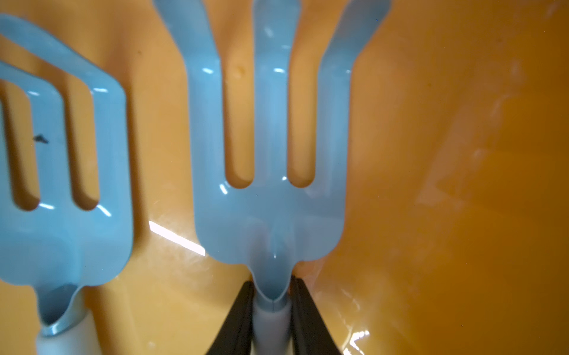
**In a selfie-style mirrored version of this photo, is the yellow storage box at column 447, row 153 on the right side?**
No

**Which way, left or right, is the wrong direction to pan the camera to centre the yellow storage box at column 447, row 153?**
Left

